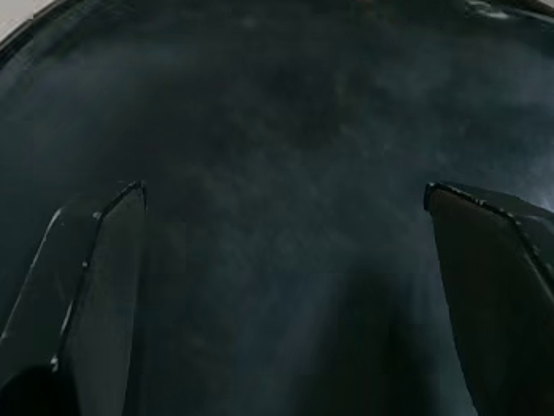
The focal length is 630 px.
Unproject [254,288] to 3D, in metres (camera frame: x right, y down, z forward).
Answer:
(-0.004, 0.015, 0.117)

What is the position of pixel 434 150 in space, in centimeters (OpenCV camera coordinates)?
(3.5, -1.3, 14.2)

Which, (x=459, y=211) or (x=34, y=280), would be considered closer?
(x=34, y=280)

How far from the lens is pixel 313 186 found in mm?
132

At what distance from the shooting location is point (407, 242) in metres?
0.127

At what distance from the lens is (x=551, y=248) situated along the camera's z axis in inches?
2.98

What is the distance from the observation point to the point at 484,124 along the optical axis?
148 mm

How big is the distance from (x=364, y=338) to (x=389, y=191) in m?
0.034

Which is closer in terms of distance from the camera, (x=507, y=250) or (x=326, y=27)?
(x=507, y=250)

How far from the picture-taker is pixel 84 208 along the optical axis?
8.0cm

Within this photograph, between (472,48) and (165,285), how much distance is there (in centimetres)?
10.1

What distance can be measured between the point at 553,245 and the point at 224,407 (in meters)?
0.057

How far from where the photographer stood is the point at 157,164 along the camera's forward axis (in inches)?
5.20

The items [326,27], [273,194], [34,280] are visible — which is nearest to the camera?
[34,280]

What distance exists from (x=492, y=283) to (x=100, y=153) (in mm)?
85

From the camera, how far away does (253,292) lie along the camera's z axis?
0.116 m

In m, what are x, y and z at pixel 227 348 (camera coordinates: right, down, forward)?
(-0.009, 0.024, 0.110)

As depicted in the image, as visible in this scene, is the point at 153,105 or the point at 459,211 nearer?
the point at 459,211

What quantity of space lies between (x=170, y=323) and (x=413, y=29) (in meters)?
0.103

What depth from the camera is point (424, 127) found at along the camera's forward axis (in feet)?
0.477

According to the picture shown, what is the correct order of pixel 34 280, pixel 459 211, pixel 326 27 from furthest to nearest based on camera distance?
1. pixel 326 27
2. pixel 459 211
3. pixel 34 280

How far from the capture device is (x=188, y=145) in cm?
13.6
